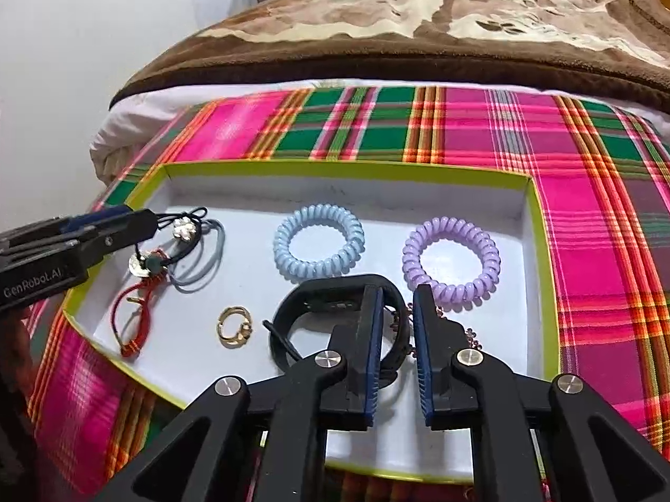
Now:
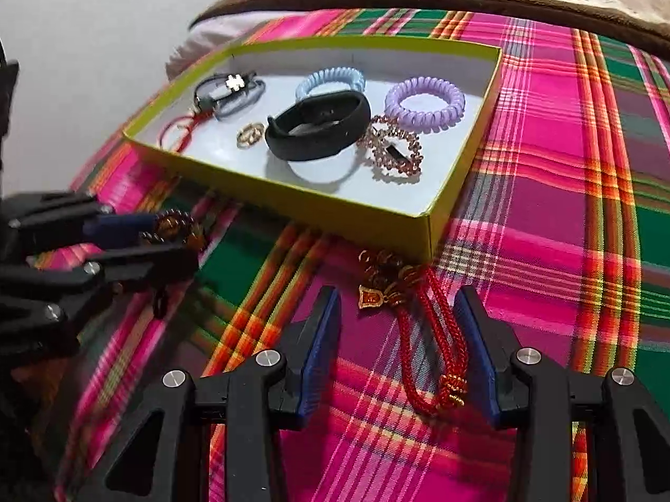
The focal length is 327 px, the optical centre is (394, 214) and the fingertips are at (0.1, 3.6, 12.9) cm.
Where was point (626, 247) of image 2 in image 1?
out of view
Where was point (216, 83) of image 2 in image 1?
[160, 230]
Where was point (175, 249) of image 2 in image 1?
out of view
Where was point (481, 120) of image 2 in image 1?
[542, 288]
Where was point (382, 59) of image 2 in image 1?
[375, 191]
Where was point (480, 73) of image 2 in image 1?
[502, 203]
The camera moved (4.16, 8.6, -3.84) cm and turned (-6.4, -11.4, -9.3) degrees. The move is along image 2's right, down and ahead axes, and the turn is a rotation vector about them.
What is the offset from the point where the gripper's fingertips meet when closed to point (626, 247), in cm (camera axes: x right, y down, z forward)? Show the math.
In image 1: out of view, so can't triangulate
Estimated depth ~ 12.5 cm
Right of the camera ~ 11.0 cm
Down from the camera ~ 1.6 cm
From the fingertips = (right, down, depth) - fingertips = (11.0, 1.6, 12.5) - (0.1, 3.6, 12.9) = (10.9, -2.0, -0.4) cm
Between the fingers? no
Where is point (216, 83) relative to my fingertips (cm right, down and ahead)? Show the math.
In image 1: (160, 230)
Lens distortion: too large to triangulate
Estimated depth ~ 25.8 cm
Right of the camera ~ -16.9 cm
Down from the camera ~ -12.5 cm
From the fingertips = (right, down, depth) - fingertips = (-16.9, -12.5, 25.8) - (0.1, 3.6, 12.9) = (-17.0, -16.1, 12.9) cm
Between the fingers? no
